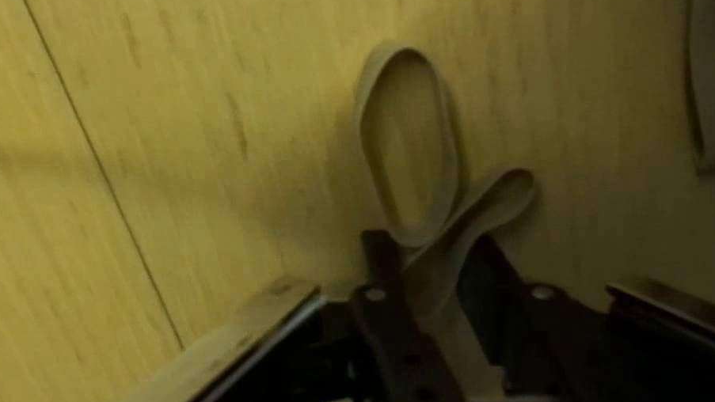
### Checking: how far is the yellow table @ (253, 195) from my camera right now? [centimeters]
Approximately 16.0 cm.

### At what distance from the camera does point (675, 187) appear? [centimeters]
Approximately 17.0 cm.

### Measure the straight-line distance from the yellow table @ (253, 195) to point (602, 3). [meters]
Approximately 0.102 m.

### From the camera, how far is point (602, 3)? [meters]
It's roughly 0.148 m from the lens.

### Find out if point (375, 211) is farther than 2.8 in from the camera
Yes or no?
Yes

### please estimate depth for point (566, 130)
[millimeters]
Somewhere near 160 mm.

